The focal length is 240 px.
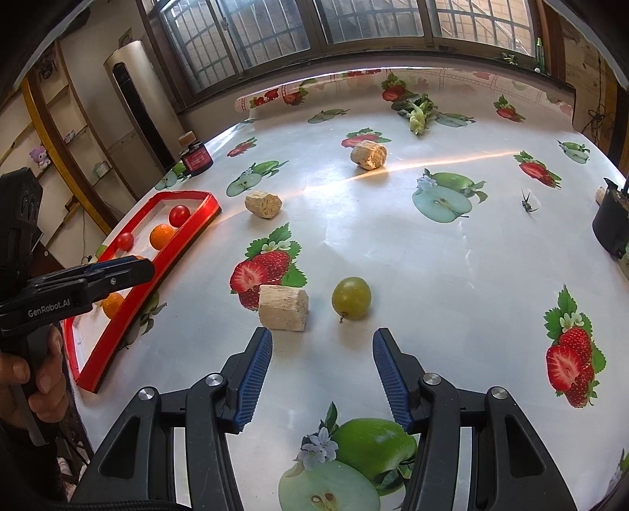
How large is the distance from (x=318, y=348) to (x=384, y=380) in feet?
0.218

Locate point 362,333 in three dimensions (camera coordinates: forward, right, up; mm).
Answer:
(154, 27, -41)

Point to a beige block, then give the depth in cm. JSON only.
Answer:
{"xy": [283, 307], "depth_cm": 15.1}

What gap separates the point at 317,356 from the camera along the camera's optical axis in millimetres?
151

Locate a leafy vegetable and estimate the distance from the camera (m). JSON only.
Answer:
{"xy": [417, 110], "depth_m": 0.310}

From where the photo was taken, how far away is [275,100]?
0.524 meters

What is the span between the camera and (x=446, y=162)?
249mm

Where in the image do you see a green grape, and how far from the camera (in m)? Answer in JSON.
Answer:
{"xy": [351, 297], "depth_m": 0.149}

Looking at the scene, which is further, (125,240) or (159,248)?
(125,240)

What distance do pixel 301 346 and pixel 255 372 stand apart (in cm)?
7.0

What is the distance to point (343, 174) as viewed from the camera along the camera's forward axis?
0.275 m

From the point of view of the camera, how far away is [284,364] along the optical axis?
0.153 m

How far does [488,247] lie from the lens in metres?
0.166

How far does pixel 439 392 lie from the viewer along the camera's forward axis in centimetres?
6.8

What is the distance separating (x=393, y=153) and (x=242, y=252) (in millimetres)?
227

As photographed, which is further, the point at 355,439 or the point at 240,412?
the point at 355,439

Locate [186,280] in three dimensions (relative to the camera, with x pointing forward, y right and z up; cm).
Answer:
(23.1, -14.3, -1.0)

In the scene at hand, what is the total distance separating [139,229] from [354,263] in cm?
39.9

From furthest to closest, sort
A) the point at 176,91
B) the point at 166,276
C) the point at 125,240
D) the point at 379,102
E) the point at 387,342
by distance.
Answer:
the point at 176,91, the point at 379,102, the point at 125,240, the point at 166,276, the point at 387,342

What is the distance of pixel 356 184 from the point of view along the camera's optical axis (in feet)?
0.840
